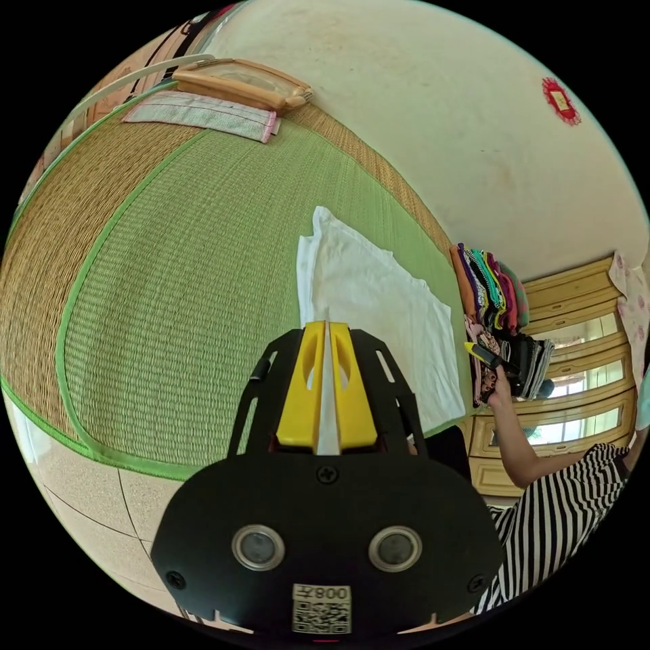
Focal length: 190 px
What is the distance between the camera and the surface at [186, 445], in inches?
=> 7.0 inches.
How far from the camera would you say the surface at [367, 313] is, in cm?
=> 43.3 centimetres.
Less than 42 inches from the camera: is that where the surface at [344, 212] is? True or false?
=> True.
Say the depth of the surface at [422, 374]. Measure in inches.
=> 21.5 inches.
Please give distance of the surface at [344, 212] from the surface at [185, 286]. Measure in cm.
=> 44.7 centimetres.
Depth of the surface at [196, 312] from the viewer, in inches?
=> 8.9 inches.
